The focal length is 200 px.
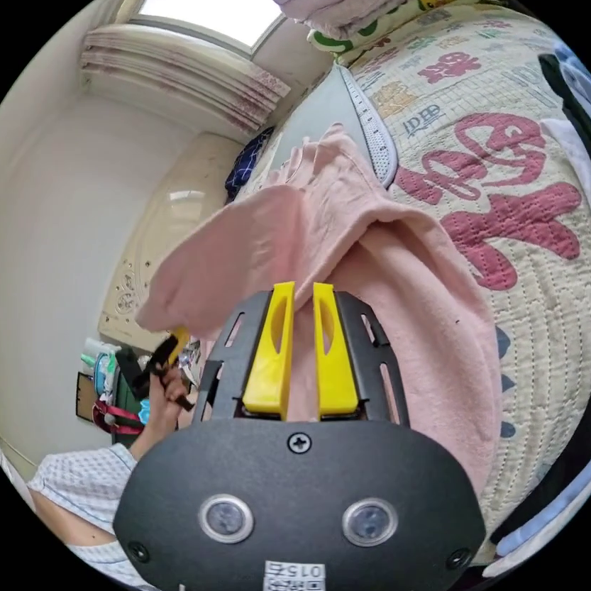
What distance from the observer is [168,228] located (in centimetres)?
186.4

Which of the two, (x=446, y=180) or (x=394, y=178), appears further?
(x=394, y=178)

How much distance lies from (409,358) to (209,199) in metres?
2.557

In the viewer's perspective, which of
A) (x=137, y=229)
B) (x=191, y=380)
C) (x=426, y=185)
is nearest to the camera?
(x=426, y=185)

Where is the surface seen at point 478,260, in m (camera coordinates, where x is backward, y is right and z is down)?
(-0.183, 0.228, -0.043)

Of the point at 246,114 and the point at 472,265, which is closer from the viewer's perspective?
the point at 472,265

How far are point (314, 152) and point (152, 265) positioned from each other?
194.6 cm

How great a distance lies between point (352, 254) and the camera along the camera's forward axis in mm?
300

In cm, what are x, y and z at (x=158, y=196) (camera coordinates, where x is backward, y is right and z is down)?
(-186.1, -161.9, -114.6)

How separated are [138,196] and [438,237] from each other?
2.771 meters

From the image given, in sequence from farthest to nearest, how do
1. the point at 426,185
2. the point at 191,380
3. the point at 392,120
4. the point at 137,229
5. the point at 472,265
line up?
the point at 137,229, the point at 191,380, the point at 392,120, the point at 426,185, the point at 472,265

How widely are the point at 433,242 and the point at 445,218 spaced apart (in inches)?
3.15

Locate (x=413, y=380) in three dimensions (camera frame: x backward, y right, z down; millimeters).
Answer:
(-180, 125, 92)

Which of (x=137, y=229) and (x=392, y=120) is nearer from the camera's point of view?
(x=392, y=120)

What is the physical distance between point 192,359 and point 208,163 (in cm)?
242.3

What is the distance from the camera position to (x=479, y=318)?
14.7 centimetres

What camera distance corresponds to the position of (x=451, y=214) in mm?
218

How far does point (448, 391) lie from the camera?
0.506 feet

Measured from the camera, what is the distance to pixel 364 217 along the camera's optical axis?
241 millimetres

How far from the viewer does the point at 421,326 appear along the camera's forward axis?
194 mm

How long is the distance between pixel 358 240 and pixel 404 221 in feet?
0.241

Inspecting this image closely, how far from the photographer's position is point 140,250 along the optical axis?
5.570 ft

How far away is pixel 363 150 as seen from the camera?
0.381m
